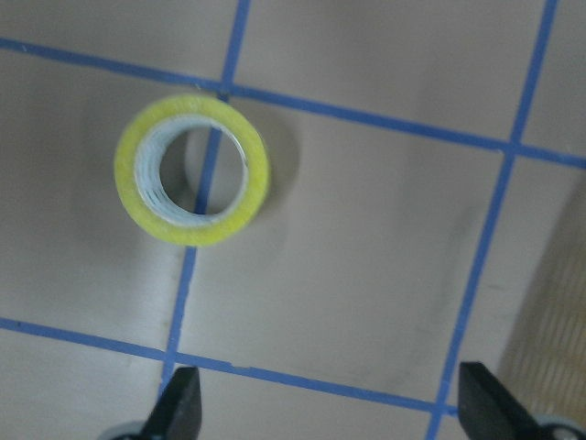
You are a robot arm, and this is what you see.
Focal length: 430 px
1. How far from the camera would you say the tape is? Tell me briefly.
It's 302 mm away.
2. Tell me the width of the tape in the real world. Tell me briefly.
Maybe 111 mm.
